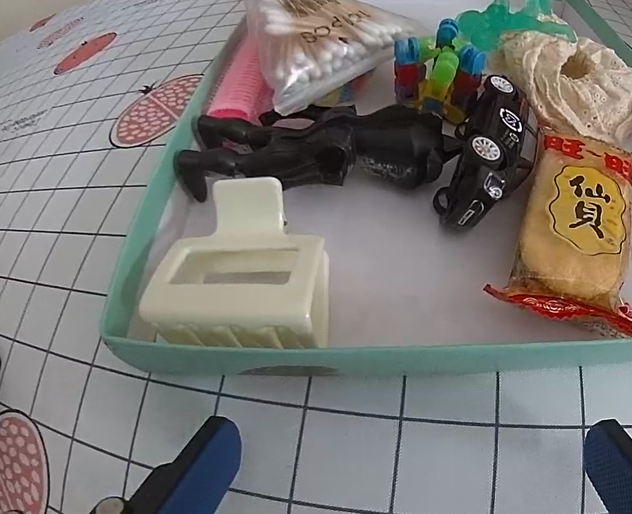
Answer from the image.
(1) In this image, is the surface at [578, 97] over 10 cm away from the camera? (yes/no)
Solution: Yes
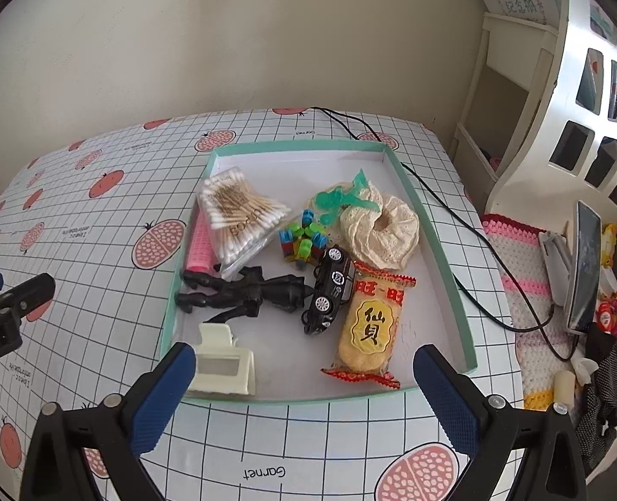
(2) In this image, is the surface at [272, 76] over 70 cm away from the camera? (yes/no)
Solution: No
